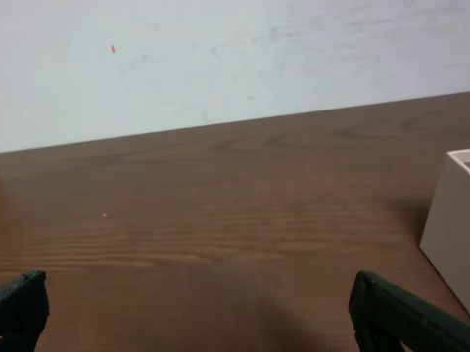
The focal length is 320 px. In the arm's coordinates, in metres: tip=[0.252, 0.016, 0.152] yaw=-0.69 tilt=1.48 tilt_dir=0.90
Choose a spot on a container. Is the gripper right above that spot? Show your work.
Container: pixel (463, 227)
Where the gripper would land: below the picture
Error right in the picture ≈ 0.181 m
Error up in the picture ≈ 0.112 m
Picture right, in the arm's axes = (cos(yaw), sin(yaw)) = (cos(-0.69), sin(-0.69)) = (0.771, -0.637)
Picture up, in the arm's axes = (-sin(yaw), cos(yaw)) = (0.637, 0.771)
Move = error right × picture right + error up × picture up = 0.181 × (0.771, -0.637) + 0.112 × (0.637, 0.771) = (0.211, -0.029) m
Target = tip + move = (0.252, 0.016) + (0.211, -0.029) = (0.463, -0.013) m
Length of the move = √(0.211² + (-0.029)²) = 0.213 m
Lined up (within 0.02 m)? 0.213 ≥ 0.02, so no
